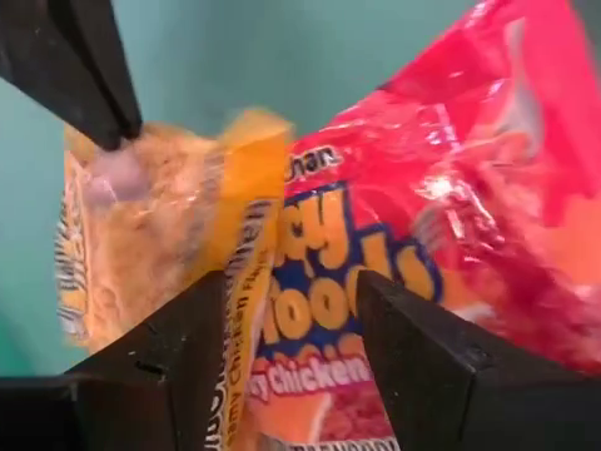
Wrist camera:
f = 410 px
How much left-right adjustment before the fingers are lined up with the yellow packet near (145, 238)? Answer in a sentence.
The TCP must translate sideways to align with the yellow packet near (145, 238), by 4.3 cm to the left.

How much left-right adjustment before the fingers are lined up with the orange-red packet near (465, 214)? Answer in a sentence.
The TCP must translate sideways to align with the orange-red packet near (465, 214), by 3.9 cm to the right.

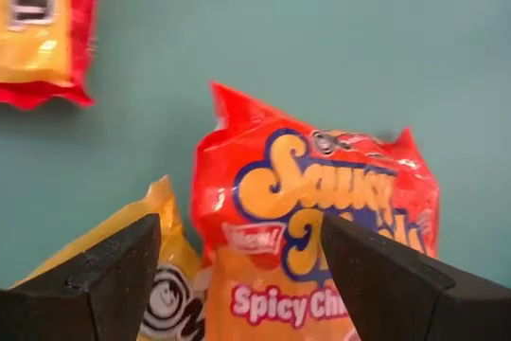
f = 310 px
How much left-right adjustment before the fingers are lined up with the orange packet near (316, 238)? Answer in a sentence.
The TCP must translate sideways to align with the orange packet near (316, 238), by 2.6 cm to the right.

